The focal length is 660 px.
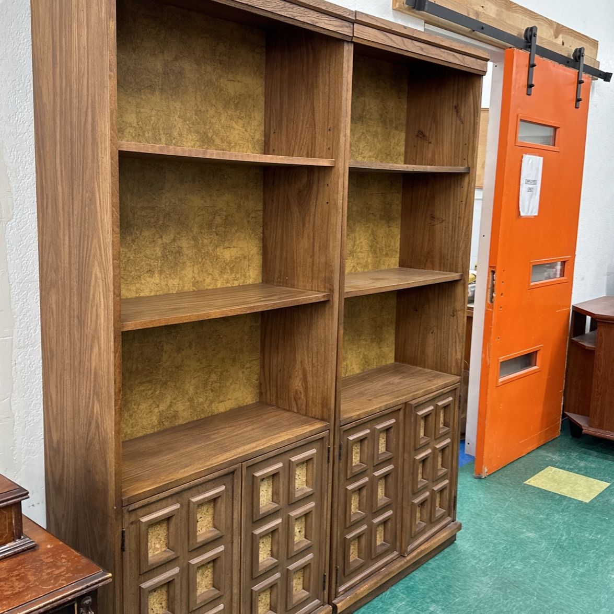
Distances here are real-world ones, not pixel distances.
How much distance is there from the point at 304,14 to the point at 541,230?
2.42m

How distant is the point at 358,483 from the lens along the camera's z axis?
2561mm

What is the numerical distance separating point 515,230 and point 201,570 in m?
2.56

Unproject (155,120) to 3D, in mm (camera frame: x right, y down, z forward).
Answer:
(-473, -581, 2072)

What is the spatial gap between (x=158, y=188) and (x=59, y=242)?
433mm

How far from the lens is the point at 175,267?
2207 mm

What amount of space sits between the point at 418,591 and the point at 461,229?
153cm

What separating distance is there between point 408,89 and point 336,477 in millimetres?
1750

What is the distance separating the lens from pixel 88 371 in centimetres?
175

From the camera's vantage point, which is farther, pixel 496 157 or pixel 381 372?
pixel 496 157

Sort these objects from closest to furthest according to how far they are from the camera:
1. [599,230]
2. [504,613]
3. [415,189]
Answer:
[504,613]
[415,189]
[599,230]

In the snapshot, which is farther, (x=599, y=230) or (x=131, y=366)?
(x=599, y=230)

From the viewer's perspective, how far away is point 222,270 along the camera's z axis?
2.37 m

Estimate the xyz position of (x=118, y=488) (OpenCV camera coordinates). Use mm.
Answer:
(-489, 471, 1719)

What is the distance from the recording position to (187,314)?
1.83m

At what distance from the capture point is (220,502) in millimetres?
2014

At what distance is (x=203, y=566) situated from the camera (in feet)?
6.61

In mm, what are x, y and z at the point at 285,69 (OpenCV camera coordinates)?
(-77, -834, 2334)

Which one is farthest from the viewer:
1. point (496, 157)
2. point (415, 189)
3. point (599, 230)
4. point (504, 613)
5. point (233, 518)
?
point (599, 230)

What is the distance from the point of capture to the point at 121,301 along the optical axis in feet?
6.61

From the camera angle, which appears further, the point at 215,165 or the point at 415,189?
the point at 415,189

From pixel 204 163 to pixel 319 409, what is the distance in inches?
37.3

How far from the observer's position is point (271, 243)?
8.07 ft
